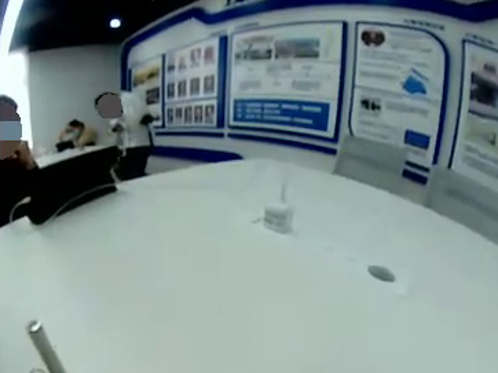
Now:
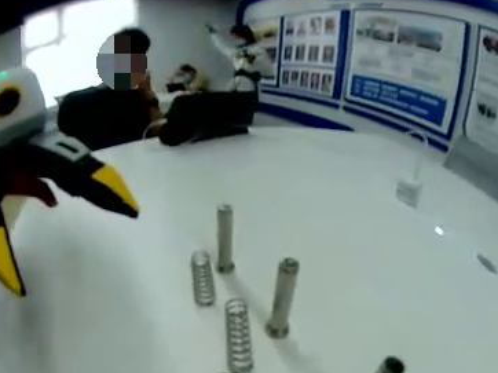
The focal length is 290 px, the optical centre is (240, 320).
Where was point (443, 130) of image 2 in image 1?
[329, 134]
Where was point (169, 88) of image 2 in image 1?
[59, 148]
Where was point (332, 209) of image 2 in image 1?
[189, 268]
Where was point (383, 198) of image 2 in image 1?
[252, 235]
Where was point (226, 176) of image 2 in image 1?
[82, 255]
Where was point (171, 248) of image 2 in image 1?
[21, 363]
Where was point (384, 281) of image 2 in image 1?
[246, 348]
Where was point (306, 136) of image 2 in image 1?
[177, 180]
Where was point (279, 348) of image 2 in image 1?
out of view
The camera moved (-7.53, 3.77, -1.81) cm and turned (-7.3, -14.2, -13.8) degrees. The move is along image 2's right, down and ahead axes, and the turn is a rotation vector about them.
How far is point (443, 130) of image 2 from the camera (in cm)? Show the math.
In image 1: (329, 134)
Lens distortion: too large to triangulate
Depth by eye ≈ 137.4 cm
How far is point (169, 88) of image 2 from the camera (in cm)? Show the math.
In image 1: (59, 148)
Lens distortion: too large to triangulate
Depth by eye ≈ 242.3 cm
